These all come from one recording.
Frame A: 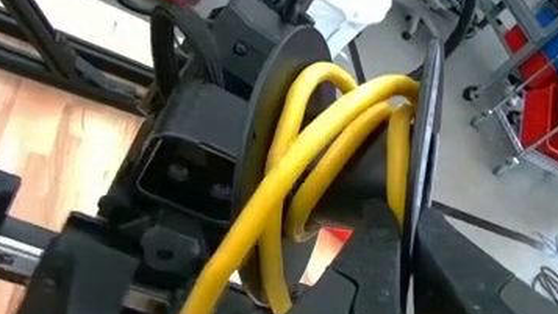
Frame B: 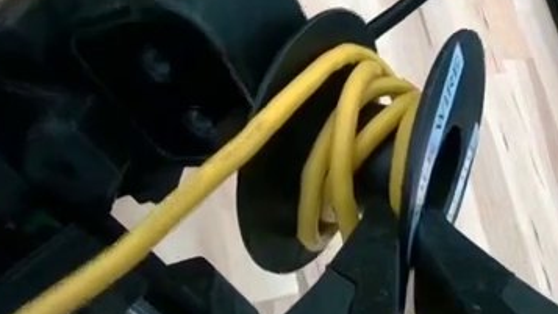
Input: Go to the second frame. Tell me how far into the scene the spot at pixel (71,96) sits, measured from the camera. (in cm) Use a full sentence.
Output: The z-distance from the camera to the spot at pixel (71,96) is 13.2 cm.
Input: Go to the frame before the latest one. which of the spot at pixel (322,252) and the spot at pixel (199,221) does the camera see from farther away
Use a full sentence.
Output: Of the spot at pixel (322,252) and the spot at pixel (199,221), the more remote from the camera is the spot at pixel (322,252).
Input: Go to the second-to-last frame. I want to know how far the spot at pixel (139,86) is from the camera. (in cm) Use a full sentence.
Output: The spot at pixel (139,86) sits 67.7 cm from the camera.
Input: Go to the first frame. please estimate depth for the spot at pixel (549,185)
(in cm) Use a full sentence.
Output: Relative to the camera, the spot at pixel (549,185) sits at a depth of 341.9 cm.
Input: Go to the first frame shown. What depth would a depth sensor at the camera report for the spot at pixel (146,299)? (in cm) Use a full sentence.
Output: The camera sees the spot at pixel (146,299) at a depth of 21.4 cm.
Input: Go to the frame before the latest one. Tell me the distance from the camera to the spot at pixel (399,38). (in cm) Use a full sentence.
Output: Looking through the camera, the spot at pixel (399,38) is about 344.7 cm away.
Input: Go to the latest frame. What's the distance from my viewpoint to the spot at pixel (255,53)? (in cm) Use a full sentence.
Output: The depth of the spot at pixel (255,53) is 12.9 cm.
